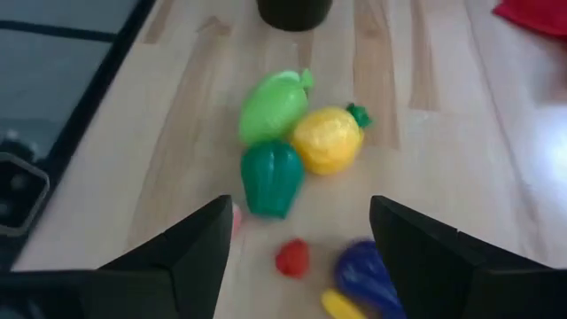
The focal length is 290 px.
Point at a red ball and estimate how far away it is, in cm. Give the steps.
Position in the image: (292, 258)
Edges: (292, 240), (292, 276)
Size in the image = 276 - 240 = 36 px
True size ≈ 2.3 cm
Depth = focal length · true size / size in the image = 290 · 2.3 / 36 = 18.5 cm
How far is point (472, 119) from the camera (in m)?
0.273
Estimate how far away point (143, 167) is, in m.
0.235
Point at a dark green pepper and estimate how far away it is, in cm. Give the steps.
Position in the image: (272, 171)
Edges: (272, 141), (272, 216)
Size in the image = 216 - 141 = 75 px
True size ≈ 5.1 cm
Depth = focal length · true size / size in the image = 290 · 5.1 / 75 = 19.7 cm
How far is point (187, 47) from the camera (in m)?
0.303
